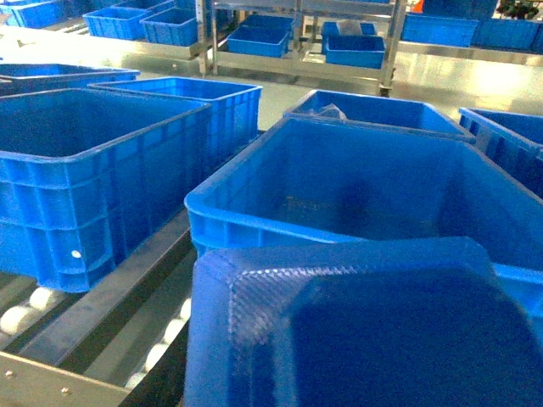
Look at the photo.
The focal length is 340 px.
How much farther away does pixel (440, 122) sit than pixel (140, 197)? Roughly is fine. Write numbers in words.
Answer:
Thirty-two centimetres.
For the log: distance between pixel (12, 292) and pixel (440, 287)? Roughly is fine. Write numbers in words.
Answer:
Forty-nine centimetres.
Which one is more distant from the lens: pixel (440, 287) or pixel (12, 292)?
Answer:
Pixel (12, 292).
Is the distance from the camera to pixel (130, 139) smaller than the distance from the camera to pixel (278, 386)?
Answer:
Nope.
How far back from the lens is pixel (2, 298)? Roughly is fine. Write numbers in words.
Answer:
Forty-one centimetres.
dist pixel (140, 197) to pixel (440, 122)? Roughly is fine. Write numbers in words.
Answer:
Sixty-eight centimetres.
